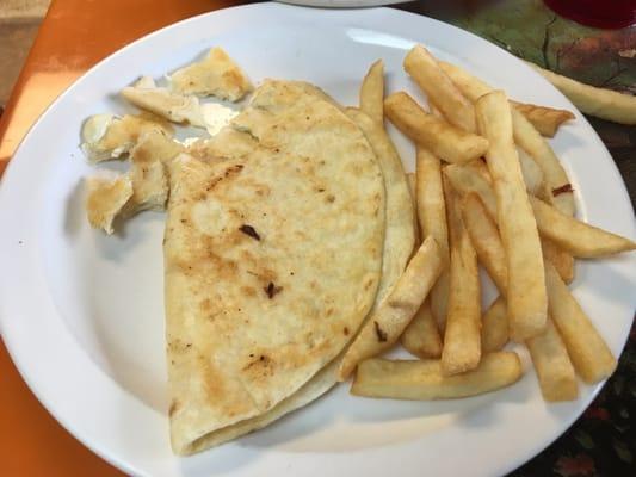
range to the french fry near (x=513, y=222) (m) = 0.39
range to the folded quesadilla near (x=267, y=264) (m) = 0.41
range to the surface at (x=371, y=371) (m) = 0.38
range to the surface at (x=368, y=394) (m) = 0.38
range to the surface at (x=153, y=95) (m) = 0.47
